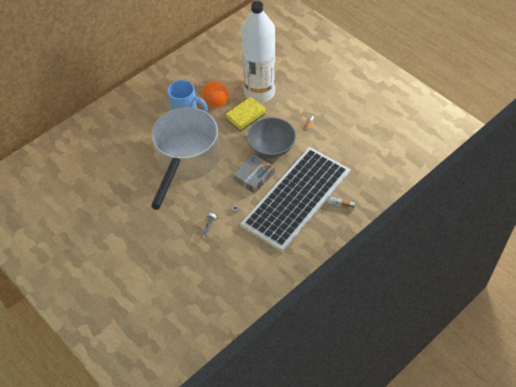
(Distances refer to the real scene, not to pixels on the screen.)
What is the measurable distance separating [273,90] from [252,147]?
0.764 feet

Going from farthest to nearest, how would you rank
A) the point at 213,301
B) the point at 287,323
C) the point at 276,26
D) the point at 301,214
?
the point at 276,26 > the point at 301,214 > the point at 213,301 > the point at 287,323

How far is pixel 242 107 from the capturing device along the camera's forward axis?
2041 mm

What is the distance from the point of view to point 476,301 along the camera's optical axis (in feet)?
8.088

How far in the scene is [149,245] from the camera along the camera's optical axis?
1.819 m

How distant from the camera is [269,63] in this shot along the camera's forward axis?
197.5 centimetres

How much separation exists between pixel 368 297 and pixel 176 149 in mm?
717

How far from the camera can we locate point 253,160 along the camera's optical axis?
1.931 meters

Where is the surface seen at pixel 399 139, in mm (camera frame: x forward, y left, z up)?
(1998, -379, 146)

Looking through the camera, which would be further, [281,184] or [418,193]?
[281,184]

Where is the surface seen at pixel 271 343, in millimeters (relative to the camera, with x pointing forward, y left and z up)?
(1267, -23, -254)

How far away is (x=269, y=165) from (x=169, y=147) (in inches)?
11.01

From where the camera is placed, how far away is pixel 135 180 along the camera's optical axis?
1936 millimetres

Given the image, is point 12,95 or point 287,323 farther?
point 12,95

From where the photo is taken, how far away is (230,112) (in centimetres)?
203.2

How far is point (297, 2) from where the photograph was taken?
232.6 cm

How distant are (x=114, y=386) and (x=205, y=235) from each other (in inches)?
16.42
